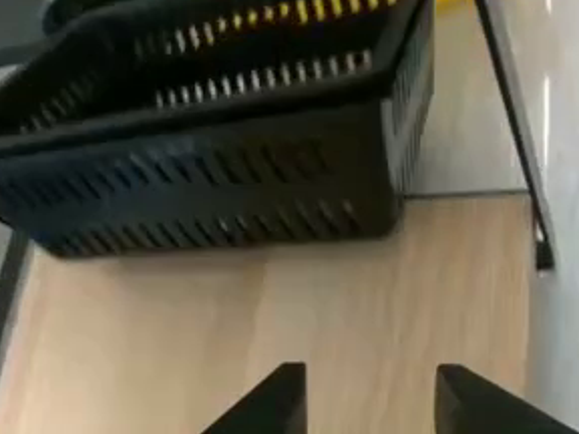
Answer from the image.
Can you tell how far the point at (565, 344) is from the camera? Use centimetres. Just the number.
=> 20.5
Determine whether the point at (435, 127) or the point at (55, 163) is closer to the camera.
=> point at (55, 163)
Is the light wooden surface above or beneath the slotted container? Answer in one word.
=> Beneath
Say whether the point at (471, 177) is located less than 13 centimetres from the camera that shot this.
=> no
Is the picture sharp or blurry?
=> The picture is rather blurry.
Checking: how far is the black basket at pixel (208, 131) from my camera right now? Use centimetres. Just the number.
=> 17.9
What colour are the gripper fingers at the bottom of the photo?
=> The gripper fingers are black.
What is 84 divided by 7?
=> 84 divided by 7 is 12.
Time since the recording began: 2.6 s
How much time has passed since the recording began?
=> 2.6 seconds
